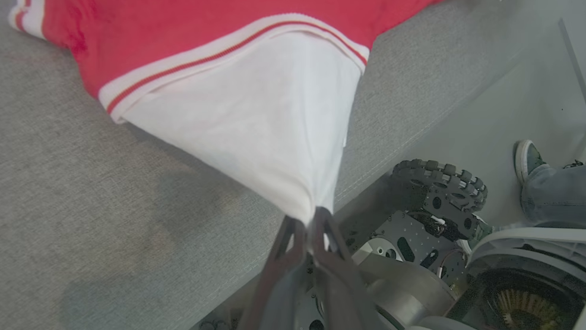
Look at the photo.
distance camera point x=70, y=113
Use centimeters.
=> 17.1 centimetres
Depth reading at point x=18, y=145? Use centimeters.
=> 15.9 centimetres
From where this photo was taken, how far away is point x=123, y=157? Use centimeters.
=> 18.2 centimetres
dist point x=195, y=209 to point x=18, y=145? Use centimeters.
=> 9.8 centimetres
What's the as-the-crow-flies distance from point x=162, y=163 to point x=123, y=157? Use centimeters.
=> 2.2 centimetres
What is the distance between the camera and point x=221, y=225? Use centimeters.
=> 20.9 centimetres
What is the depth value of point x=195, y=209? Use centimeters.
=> 20.2 centimetres
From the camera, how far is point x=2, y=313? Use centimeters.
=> 15.1 centimetres
